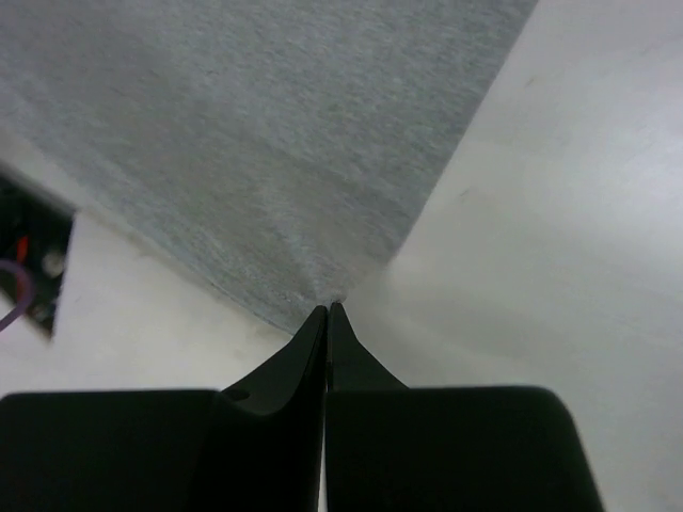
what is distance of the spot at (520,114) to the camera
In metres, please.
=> Around 0.199 metres.
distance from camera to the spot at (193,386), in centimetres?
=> Around 28.7 centimetres.
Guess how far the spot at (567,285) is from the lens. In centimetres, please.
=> Around 19.1 centimetres.
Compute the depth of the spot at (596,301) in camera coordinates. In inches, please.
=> Around 7.3 inches.
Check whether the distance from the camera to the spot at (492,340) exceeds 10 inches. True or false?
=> False.
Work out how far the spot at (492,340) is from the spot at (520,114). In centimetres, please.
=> Around 11.0 centimetres.
